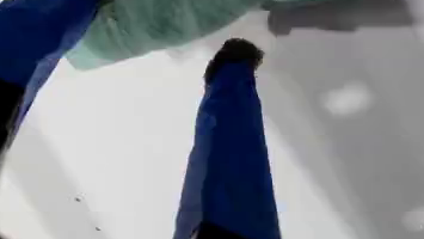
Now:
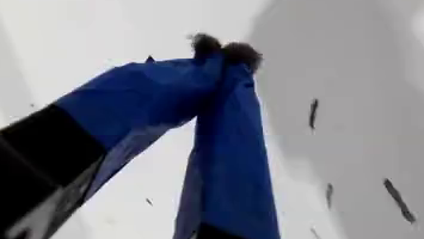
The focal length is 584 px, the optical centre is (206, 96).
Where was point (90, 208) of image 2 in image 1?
out of view
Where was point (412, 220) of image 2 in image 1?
out of view
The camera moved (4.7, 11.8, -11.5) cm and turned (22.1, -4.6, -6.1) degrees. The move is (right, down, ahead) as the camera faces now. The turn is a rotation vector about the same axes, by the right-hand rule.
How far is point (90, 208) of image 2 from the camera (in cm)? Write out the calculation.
Match in image 1: out of view, so can't triangulate
Depth ~ 32.4 cm
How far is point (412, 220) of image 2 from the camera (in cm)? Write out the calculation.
Match in image 1: out of view, so can't triangulate
Depth ~ 22.9 cm
